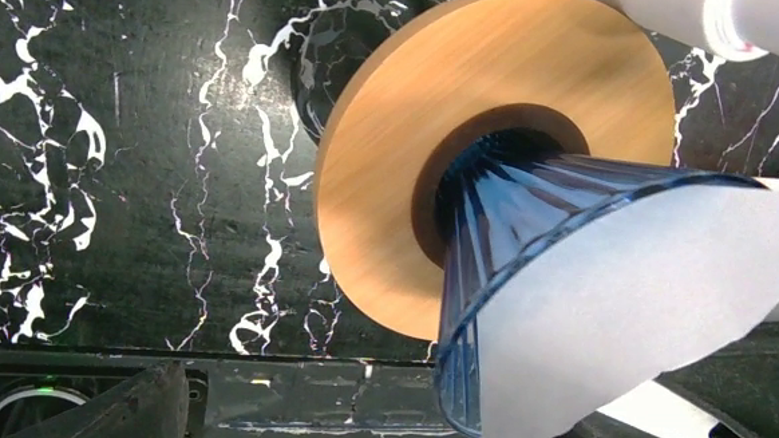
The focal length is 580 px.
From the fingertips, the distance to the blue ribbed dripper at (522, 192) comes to 6.3 cm.
